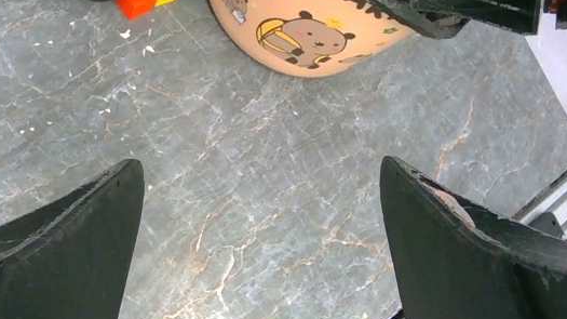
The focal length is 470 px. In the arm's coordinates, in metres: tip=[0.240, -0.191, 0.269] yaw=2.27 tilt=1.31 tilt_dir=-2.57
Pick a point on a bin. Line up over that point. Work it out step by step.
Bin: pixel (297, 12)
Spot straight below the gripper: (118, 249)
Error right in the image ≈ 0.104 m
Error up in the image ≈ 0.181 m
Image right, in the arm's axes = (cos(yaw), sin(yaw)) = (cos(2.27), sin(2.27)) = (-0.644, 0.765)
Image up, in the arm's axes = (-sin(yaw), cos(yaw)) = (-0.765, -0.644)
Move = error right × image right + error up × image up = 0.104 × (-0.644, 0.765) + 0.181 × (-0.765, -0.644) = (-0.205, -0.037) m
Target = tip + move = (0.240, -0.191) + (-0.205, -0.037) = (0.035, -0.228) m
Length of the move = √((-0.205)² + (-0.037)²) = 0.208 m
Lined up before the move (within 0.02 m)? 0.208 ≥ 0.02, so no
